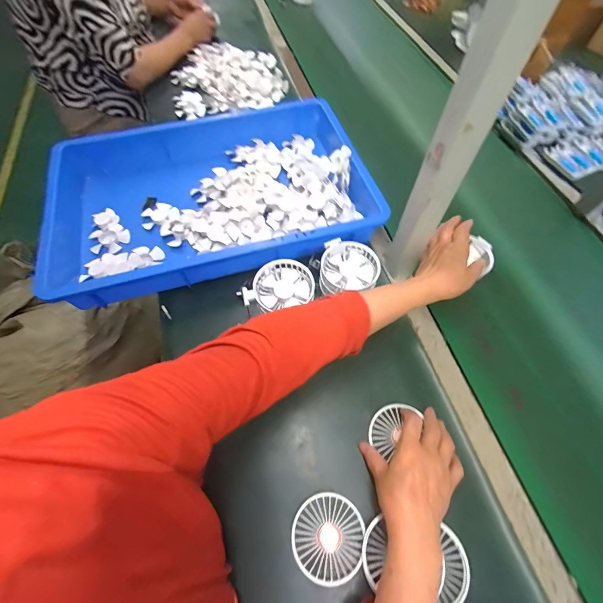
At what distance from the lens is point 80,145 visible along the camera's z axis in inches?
23.13

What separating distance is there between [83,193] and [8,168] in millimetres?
1405

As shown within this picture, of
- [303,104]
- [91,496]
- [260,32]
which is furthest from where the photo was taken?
[260,32]

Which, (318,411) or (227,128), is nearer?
(318,411)

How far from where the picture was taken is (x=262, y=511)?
395 millimetres

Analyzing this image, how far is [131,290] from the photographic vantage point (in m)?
0.495

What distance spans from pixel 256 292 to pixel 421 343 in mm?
273

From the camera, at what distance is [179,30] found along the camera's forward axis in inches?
33.37

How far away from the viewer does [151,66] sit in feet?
2.745

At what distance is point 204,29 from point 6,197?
52.93 inches

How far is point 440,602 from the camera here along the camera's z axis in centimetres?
34.1

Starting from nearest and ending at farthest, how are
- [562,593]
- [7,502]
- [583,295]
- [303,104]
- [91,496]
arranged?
1. [7,502]
2. [91,496]
3. [562,593]
4. [583,295]
5. [303,104]

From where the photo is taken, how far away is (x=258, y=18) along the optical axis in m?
1.035

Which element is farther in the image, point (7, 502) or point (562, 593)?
point (562, 593)

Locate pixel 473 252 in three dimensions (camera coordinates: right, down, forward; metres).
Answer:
(0.306, -0.087, 0.555)

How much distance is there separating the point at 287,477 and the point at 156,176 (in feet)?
2.059

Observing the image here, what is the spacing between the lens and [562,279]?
1.805 ft

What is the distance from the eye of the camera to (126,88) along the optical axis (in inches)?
33.47

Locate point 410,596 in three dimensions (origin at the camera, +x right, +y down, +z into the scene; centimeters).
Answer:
(10.1, 27.3, 28.9)

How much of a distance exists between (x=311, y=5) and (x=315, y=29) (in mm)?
65

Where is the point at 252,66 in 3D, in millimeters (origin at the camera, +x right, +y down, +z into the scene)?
(-128, -620, 823)

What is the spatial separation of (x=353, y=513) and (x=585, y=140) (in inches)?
35.54

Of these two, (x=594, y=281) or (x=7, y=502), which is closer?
(x=7, y=502)
